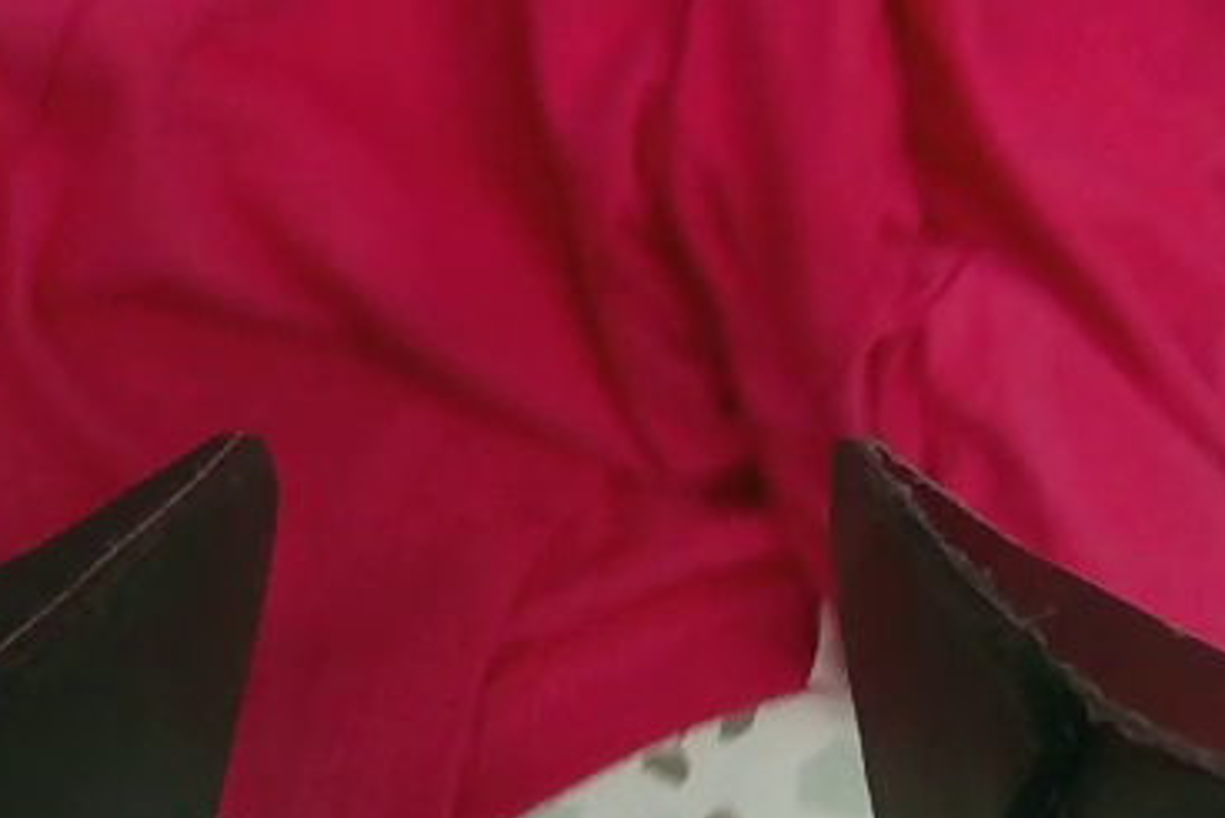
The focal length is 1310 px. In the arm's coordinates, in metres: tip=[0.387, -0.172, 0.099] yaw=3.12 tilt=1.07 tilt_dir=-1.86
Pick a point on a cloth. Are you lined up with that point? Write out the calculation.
Cloth: at (118, 15)
Where the gripper would land if lowered vertically: (370, 470)
Gap right in the picture ≈ -0.044 m
Gap up in the picture ≈ 0.067 m
Picture right, in the arm's axes = (cos(yaw), sin(yaw)) = (cos(3.12), sin(3.12)) = (-1.000, 0.022)
Picture up, in the arm's axes = (-sin(yaw), cos(yaw)) = (-0.022, -1.000)
Move = gap right × picture right + gap up × picture up = -0.044 × (-1.000, 0.022) + 0.067 × (-0.022, -1.000) = (0.043, -0.068) m
New position = tip + move = (0.387, -0.172) + (0.043, -0.068) = (0.430, -0.240) m
Length of the move = √(0.043² + (-0.068)²) = 0.080 m
Lined up (within 0.02 m)? 0.080 ≥ 0.02, so no
